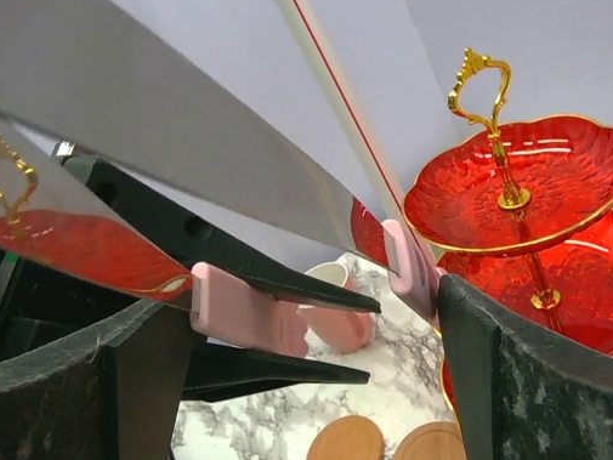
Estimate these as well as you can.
<question>Compared to point [534, 62], how much farther from the lens is point [370, 10], in millimetres? A rough figure will do. Answer in JSON.</question>
<answer>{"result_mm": 119}</answer>
<question>Given point [168, 362] and point [465, 228], return the one farther from the camera. Answer in JSON.</question>
<answer>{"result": "point [465, 228]"}</answer>
<question>depth of point [429, 409]
Answer in millimetres. A rough figure will do. Answer in JSON.</question>
<answer>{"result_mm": 502}</answer>
<question>I'd like the distance from the camera to point [380, 429]. Answer in millimetres. A rough figure will do. Answer in JSON.</question>
<answer>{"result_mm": 516}</answer>
<question>From this vantage point, how far off is point [380, 353], in millimetres? A rough figure will do. Answer in JSON.</question>
<answer>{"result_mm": 602}</answer>
